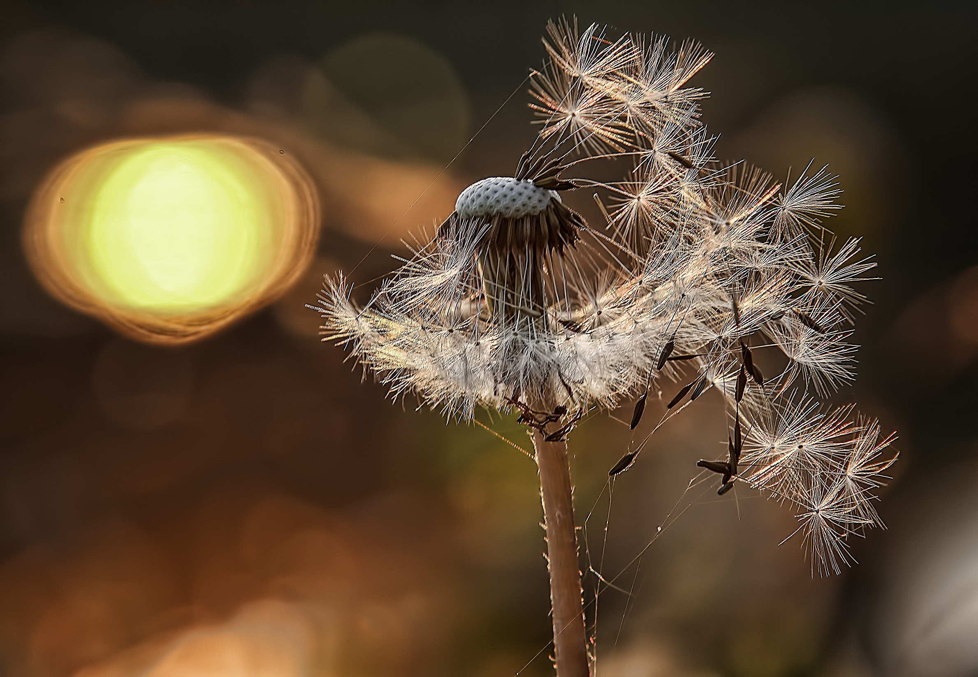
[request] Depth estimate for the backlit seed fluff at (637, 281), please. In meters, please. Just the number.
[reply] 0.065
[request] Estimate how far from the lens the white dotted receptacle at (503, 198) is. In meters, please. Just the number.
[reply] 0.059
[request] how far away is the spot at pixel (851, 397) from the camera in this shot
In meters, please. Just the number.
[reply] 0.096
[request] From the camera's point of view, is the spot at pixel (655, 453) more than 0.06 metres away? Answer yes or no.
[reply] yes
